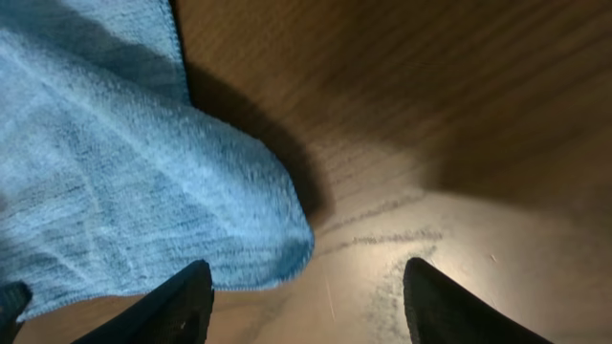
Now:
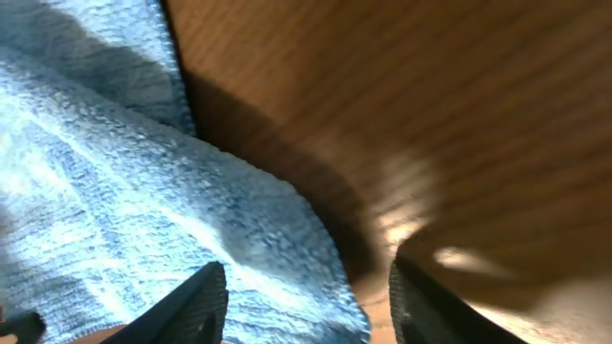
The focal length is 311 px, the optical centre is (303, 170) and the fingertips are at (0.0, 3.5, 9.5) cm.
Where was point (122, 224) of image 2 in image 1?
[118, 193]
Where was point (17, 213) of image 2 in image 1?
[12, 194]
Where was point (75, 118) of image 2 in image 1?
[104, 91]
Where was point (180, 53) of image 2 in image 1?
[184, 50]
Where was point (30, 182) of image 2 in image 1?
[26, 164]
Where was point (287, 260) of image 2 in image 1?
[258, 186]
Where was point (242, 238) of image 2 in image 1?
[227, 173]
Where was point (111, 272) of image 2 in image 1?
[101, 240]
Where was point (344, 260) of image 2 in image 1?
[297, 188]
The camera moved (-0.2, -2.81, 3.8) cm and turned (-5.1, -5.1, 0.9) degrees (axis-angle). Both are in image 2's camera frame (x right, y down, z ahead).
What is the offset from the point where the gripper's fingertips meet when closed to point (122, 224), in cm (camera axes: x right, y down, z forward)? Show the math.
Match in image 1: (118, 193)
Lens distortion: small
Without the rotation = (118, 193) rotated by (5.1, 5.1, -0.9) degrees = (154, 167)
Shift in y = 167 − 224 = -57 px
Pixels from centre = 167 − 170 = -3 px
Depth = (focal length × move down − pixels from centre × move ahead) / shift = (311 × (-2.81) − (-3) × 3.8) / (-57) = (-873.91 − (-11.4)) / (-57) = -862.51 / (-57) = 15.1 cm
Right of the camera = (x − centre x) × depth / focal length = (122 − 303) × 15.1 / 311 = -8.8 cm
Down from the camera = (y − centre y) × depth / focal length = (224 − 170) × 15.1 / 311 = 2.6 cm
Offset = (right, down, depth) − fingertips = (-8.8, 2.6, 15.1) − (0.0, 3.5, 9.5) = (-8.8, -0.9, 5.6) cm
Between the fingers? no
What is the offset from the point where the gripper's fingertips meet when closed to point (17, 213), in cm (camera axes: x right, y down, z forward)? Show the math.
Match in image 1: (12, 194)
Lens distortion: small
Without the rotation = (12, 194) rotated by (5.1, 5.1, -0.9) degrees = (61, 170)
Shift in x = 61 − 17 = 44 px
Pixels from centre = 61 − 303 = -242 px
Depth = (focal length × move right − pixels from centre × move ahead) / shift = (311 × (-0.2) − (-242) × 3.8) / 44 = (-62.2 − (-919.6)) / 44 = 857.4 / 44 = 19.5 cm
Right of the camera ≈ -18.1 cm
Down from the camera ≈ 2.7 cm
Offset = (right, down, depth) − fingertips = (-18.1, 2.7, 19.5) − (0.0, 3.5, 9.5) = (-18.1, -0.8, 10.0) cm
Between the fingers? no
